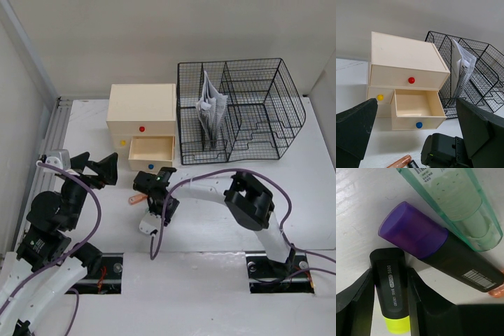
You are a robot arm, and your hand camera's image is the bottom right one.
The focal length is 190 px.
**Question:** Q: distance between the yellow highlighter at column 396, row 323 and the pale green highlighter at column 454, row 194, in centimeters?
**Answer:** I'd say 10.7 centimeters.

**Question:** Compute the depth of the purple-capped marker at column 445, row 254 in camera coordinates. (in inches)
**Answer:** About 4.5 inches.

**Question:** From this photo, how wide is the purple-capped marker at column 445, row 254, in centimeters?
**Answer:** Looks like 2.4 centimeters.

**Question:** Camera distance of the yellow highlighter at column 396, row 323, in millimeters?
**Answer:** About 150 millimeters from the camera.

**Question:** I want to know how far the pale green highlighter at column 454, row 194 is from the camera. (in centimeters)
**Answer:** Maybe 9.9 centimeters.

